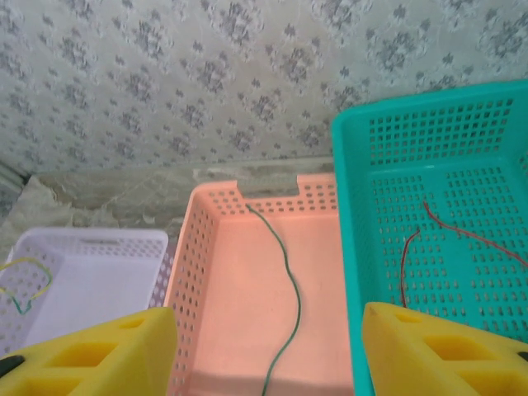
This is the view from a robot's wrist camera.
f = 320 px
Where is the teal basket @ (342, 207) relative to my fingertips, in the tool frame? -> right 8.2 cm, down 8.3 cm, forward 23.6 cm
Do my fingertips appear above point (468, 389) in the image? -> yes
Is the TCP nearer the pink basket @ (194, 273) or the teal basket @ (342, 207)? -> the teal basket
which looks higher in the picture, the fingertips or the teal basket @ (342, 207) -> the teal basket @ (342, 207)
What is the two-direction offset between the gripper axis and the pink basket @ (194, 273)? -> left 9.2 cm, down 19.4 cm
